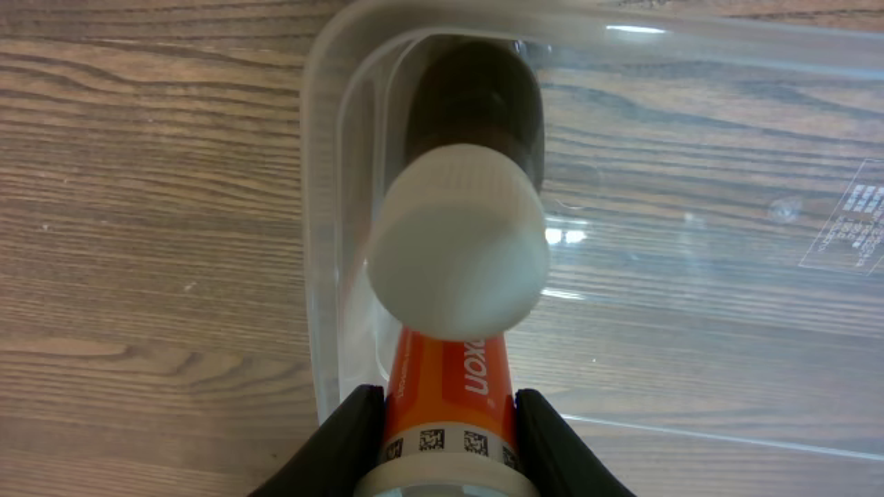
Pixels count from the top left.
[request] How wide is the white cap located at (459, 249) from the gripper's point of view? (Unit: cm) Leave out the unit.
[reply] 2.6
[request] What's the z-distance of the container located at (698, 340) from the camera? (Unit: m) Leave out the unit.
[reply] 0.220
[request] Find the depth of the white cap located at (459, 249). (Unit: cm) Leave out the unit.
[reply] 6.6
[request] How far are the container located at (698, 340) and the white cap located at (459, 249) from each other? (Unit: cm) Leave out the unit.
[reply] 20.2
